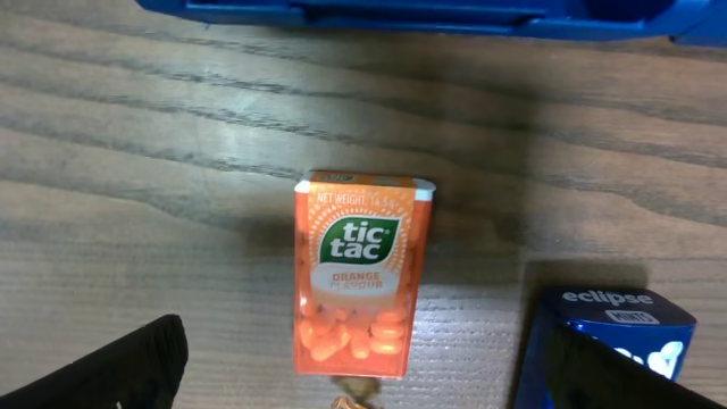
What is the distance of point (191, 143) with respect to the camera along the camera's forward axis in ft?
0.369

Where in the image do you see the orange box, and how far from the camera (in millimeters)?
[362, 289], 111 millimeters

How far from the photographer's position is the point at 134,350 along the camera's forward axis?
79 millimetres

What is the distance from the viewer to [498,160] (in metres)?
0.114

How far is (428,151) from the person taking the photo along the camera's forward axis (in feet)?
0.372

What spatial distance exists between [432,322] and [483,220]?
4.0 cm

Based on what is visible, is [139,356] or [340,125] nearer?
[139,356]

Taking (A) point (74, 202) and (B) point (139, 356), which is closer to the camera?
(B) point (139, 356)

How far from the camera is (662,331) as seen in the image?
0.104 m

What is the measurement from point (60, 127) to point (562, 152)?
154 mm

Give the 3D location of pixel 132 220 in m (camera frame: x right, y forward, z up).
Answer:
(-0.073, 0.119, -0.005)

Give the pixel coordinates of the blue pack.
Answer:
[609,340]

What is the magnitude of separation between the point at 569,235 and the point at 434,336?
0.057 m

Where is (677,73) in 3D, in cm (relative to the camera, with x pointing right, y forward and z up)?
(9.5, 10.8, 3.9)

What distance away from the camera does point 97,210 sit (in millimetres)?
118

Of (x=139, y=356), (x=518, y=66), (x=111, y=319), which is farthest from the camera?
(x=111, y=319)

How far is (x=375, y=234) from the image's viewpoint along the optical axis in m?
0.105

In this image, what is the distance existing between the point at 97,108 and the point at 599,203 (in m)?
0.159

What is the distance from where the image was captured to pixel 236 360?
133 mm

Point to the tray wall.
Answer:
(375, 14)
